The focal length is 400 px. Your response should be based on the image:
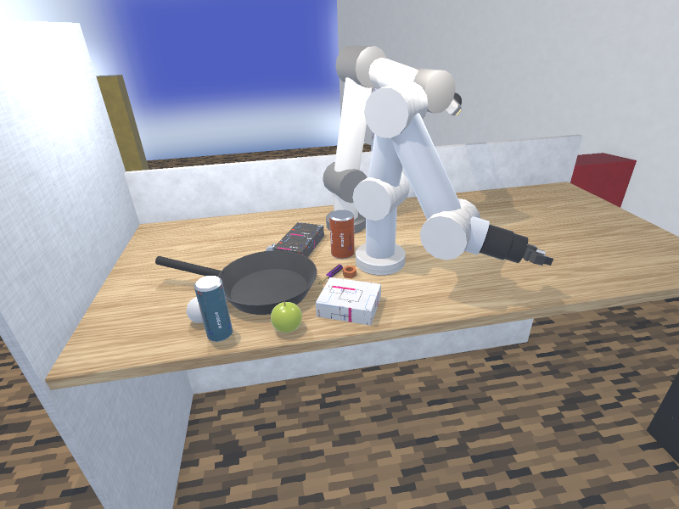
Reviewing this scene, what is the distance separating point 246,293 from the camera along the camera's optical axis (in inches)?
37.76

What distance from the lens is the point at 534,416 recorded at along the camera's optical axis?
159.8 cm

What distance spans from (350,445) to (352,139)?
1128 mm

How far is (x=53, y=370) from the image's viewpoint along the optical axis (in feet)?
2.514

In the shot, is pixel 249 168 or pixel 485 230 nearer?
pixel 485 230

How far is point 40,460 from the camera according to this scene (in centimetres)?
150.6

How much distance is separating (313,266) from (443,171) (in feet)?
1.246

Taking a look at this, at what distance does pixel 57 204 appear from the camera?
33.74 inches

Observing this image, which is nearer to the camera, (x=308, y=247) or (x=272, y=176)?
(x=308, y=247)

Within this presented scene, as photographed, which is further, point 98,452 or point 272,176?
point 272,176

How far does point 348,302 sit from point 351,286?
0.062 metres

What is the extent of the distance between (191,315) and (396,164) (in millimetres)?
557

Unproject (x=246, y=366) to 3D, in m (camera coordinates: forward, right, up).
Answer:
(1.732, -0.406, -0.491)

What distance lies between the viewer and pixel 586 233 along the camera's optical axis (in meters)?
1.176

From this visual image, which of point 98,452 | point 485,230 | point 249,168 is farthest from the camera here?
point 249,168

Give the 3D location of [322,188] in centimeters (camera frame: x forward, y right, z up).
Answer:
(139.1, -6.1, 23.1)

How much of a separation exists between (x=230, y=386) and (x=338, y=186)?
1.115 meters

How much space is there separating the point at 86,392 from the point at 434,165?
2.990 ft

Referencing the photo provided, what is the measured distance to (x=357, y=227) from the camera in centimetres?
121.8

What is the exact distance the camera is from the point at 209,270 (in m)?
0.974

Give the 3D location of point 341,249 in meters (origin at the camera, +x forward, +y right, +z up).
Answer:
(1.077, 0.006, 0.013)

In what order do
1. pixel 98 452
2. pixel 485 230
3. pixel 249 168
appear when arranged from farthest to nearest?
pixel 249 168 → pixel 98 452 → pixel 485 230

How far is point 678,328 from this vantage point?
79.38 inches
